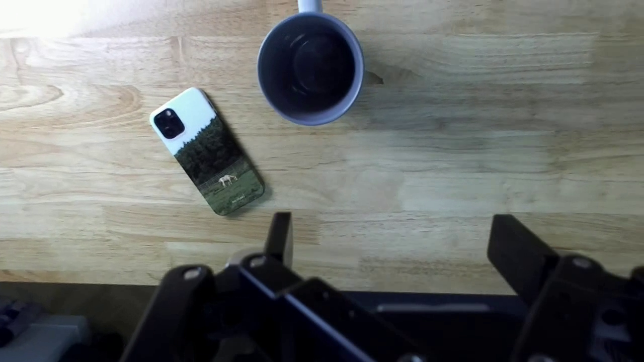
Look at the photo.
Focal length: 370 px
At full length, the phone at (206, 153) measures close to 15.0 centimeters.
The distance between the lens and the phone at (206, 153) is 43.9 centimeters.
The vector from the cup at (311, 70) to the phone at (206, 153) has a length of 15.7 centimeters.
